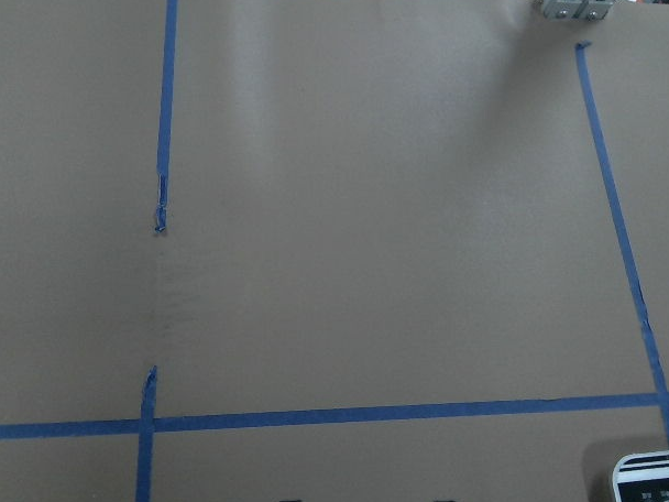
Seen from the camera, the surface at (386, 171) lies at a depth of 44.8 cm.
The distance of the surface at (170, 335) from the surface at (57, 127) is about 20.6 cm.
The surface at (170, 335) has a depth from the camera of 38.6 cm.
